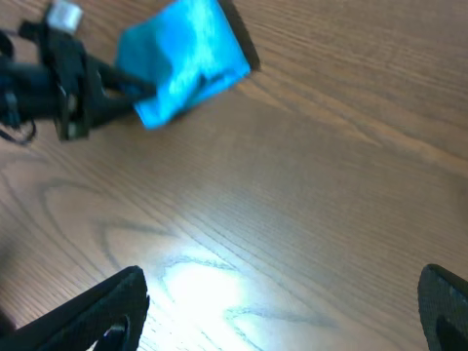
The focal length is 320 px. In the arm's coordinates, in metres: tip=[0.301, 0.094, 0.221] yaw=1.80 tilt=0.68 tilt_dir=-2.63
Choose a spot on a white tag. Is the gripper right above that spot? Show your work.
White tag: at (64, 14)
Where the gripper would land: (331, 259)
Error right in the picture ≈ -0.262 m
Error up in the picture ≈ 0.248 m
Picture right, in the arm's axes = (cos(yaw), sin(yaw)) = (cos(1.80), sin(1.80)) = (-0.227, 0.974)
Picture up, in the arm's axes = (-sin(yaw), cos(yaw)) = (-0.974, -0.227)
Move = error right × picture right + error up × picture up = -0.262 × (-0.227, 0.974) + 0.248 × (-0.974, -0.227) = (-0.182, -0.311) m
Target = tip + move = (0.301, 0.094) + (-0.182, -0.311) = (0.119, -0.217) m
Distance to move = √((-0.182)² + (-0.311)²) = 0.360 m
Lined up (within 0.02 m)? 0.360 ≥ 0.02, so no
